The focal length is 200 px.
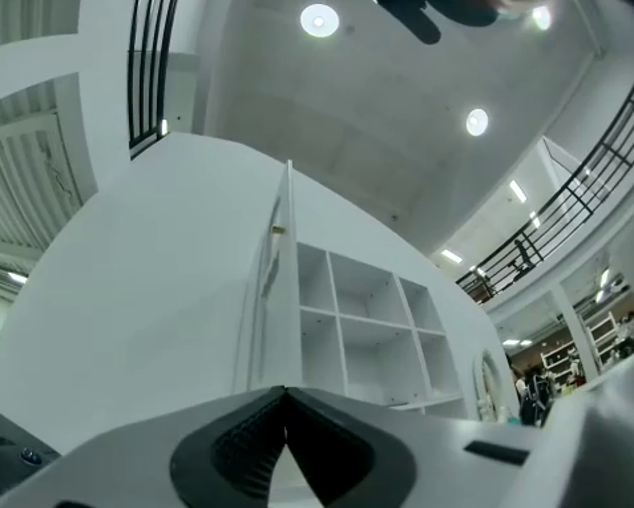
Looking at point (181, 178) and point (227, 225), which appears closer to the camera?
point (227, 225)

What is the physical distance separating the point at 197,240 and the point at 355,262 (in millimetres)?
839

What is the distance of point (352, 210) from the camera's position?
2103 millimetres

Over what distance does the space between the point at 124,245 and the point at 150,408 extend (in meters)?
0.794

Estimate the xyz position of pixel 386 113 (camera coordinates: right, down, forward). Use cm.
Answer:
(163.6, -320.7, 421.9)

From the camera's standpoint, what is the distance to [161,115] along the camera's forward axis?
1690 mm

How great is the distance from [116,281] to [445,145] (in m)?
6.389

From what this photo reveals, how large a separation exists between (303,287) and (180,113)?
17.270ft

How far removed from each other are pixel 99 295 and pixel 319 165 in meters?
5.211

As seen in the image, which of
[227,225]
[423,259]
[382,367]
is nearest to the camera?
[382,367]

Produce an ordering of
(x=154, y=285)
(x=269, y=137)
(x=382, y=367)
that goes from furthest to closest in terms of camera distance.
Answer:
1. (x=269, y=137)
2. (x=382, y=367)
3. (x=154, y=285)

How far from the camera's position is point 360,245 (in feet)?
5.523

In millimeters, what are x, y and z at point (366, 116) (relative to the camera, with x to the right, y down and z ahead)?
(1185, -3144, 4280)

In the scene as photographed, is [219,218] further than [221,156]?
No

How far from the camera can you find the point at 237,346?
70.4 cm

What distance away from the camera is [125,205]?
0.905 metres

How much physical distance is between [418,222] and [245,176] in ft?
17.961

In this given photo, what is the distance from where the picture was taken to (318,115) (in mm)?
4236

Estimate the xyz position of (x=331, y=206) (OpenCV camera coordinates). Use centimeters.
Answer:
(14.2, -45.0, 193.6)

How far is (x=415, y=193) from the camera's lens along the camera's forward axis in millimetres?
5599

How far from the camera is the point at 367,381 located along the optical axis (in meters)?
0.825

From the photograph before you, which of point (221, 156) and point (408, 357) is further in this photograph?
point (221, 156)

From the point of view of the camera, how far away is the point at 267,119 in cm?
418.4
